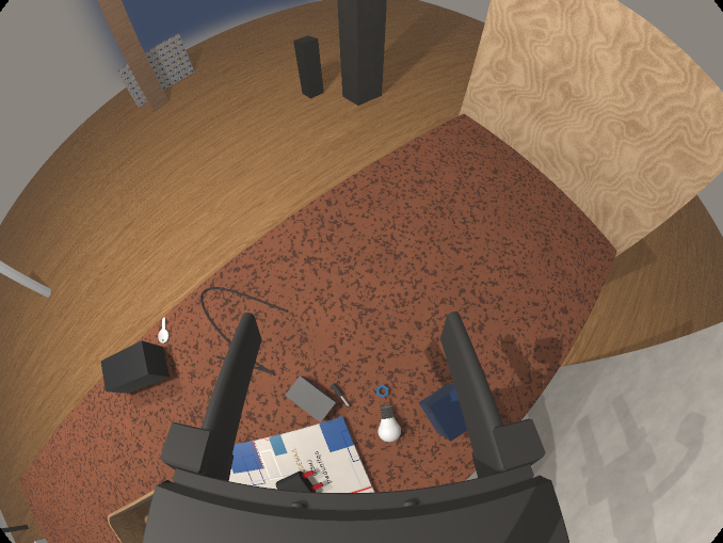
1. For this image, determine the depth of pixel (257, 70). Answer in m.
~1.841 m
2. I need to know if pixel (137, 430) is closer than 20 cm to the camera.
no
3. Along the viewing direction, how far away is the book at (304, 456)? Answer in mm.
~318 mm
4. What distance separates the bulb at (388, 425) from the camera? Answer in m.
~0.322 m
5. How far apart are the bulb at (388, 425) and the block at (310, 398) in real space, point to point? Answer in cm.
~10.9 cm
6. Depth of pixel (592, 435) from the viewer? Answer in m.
~0.450 m
